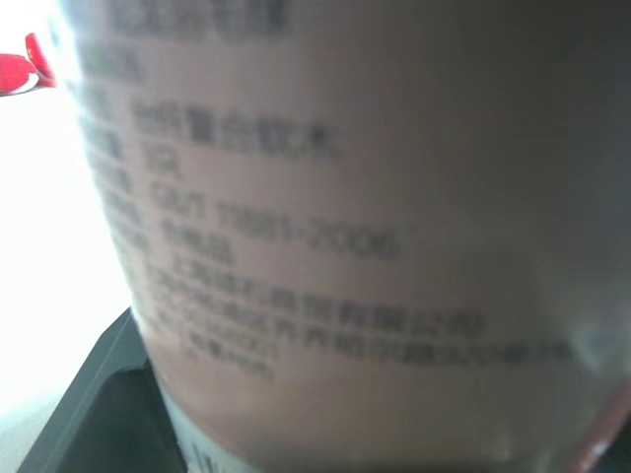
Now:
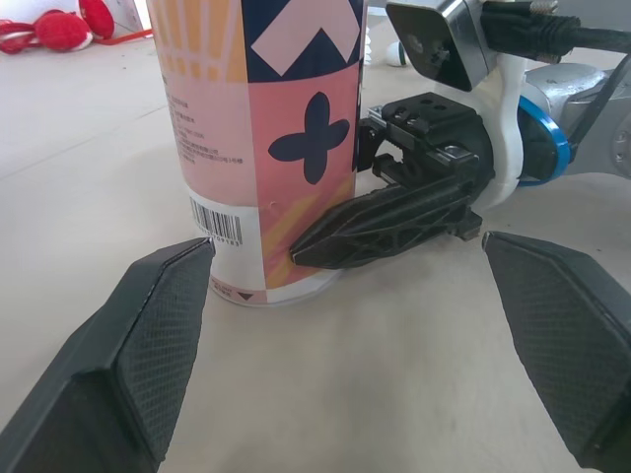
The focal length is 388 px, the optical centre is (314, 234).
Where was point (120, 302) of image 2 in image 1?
on the gripper
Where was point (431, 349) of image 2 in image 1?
out of view
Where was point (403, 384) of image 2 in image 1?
out of view
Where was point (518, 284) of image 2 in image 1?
on the gripper
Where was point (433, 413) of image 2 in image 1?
out of view
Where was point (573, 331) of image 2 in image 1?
on the gripper
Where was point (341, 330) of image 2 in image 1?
out of view
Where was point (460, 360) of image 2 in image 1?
out of view
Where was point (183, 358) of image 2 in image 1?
on the gripper
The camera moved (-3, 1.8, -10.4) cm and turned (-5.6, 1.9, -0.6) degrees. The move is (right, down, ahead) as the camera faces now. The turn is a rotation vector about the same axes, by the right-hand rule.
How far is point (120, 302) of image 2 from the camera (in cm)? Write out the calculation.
In image 1: it moves with the camera, so can't triangulate
Depth by eye ≈ 6.5 cm
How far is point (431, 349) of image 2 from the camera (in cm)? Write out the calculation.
In image 1: out of view, so can't triangulate
Depth by eye ≈ 15.4 cm
